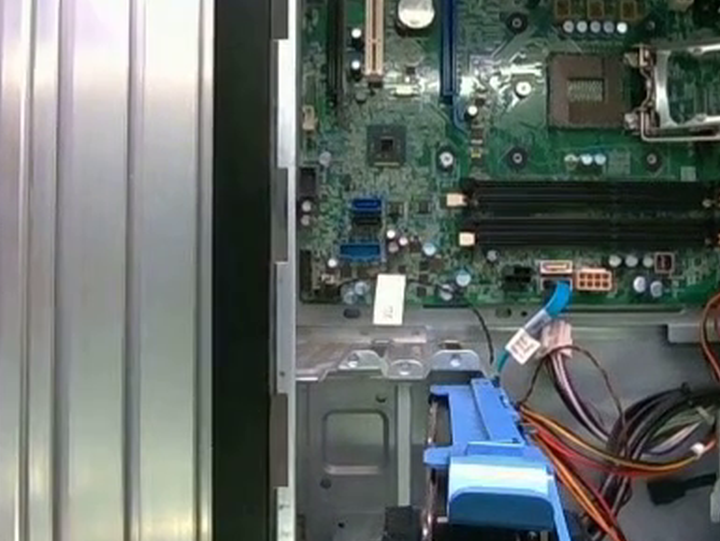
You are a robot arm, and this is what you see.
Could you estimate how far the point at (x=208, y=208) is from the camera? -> The depth is 0.43 m.
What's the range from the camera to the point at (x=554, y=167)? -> The camera is 0.40 m from the point at (x=554, y=167).
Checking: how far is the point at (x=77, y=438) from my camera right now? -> Approximately 0.43 m.
